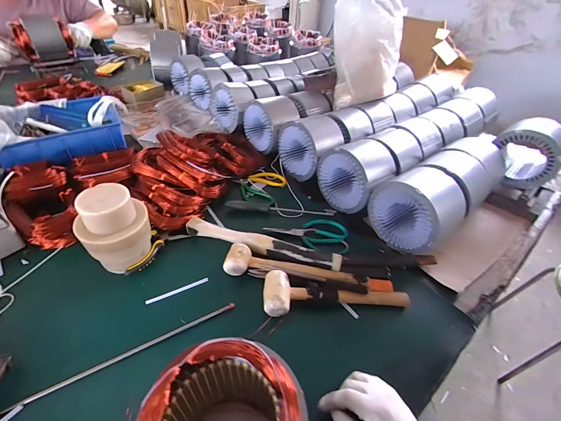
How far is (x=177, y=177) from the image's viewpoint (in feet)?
2.24

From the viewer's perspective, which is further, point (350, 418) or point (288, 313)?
point (288, 313)

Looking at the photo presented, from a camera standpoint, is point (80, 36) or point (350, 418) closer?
point (350, 418)

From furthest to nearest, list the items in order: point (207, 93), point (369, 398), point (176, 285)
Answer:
point (207, 93) > point (176, 285) > point (369, 398)

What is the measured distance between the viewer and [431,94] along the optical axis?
1.08m

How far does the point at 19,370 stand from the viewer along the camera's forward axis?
1.405 ft

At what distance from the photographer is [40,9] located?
1.31 meters

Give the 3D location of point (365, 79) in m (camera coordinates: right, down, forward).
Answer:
(0.279, -0.428, 0.943)

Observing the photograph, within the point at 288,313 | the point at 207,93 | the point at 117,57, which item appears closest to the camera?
the point at 288,313

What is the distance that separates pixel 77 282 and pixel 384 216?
0.62m

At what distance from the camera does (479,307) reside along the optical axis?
21.69 inches

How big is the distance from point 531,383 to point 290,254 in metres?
1.33

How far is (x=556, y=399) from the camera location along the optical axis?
113.8cm

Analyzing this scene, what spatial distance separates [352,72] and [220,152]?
525 millimetres

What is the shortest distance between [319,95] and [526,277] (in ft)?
5.52

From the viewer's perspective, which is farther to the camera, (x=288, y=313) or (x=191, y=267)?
(x=191, y=267)

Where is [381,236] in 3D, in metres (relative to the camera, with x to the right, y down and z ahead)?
(0.231, 0.060, 0.664)

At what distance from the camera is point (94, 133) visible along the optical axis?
2.587 ft

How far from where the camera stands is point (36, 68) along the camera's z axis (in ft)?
3.86

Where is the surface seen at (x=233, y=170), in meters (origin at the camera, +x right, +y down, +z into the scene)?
(-0.127, -0.108, 0.784)

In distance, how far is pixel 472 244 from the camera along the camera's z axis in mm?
682

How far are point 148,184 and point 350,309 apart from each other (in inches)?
20.54

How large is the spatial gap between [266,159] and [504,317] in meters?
1.55
